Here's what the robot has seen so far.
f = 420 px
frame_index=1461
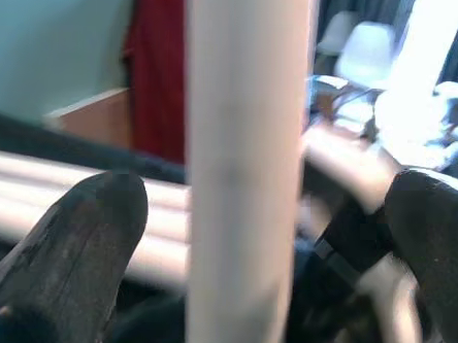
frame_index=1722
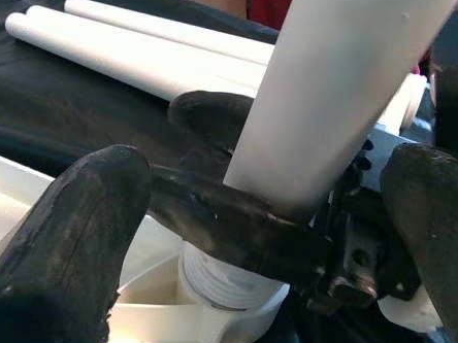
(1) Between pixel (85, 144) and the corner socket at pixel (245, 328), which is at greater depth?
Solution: pixel (85, 144)
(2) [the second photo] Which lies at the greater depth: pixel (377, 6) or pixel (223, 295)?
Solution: pixel (223, 295)
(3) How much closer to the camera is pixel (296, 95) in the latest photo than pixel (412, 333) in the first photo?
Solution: 4 cm
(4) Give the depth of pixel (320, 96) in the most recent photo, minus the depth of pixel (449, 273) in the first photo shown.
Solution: 3 cm
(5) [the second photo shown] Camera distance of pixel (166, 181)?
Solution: 13 cm
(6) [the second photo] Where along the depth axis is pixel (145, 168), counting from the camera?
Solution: 10 cm
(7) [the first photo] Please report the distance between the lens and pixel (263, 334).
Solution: 14 cm
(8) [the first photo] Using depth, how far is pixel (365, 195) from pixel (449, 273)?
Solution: 6 cm
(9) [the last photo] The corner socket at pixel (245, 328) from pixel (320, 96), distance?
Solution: 13 cm
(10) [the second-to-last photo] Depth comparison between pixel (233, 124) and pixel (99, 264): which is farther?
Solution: pixel (233, 124)
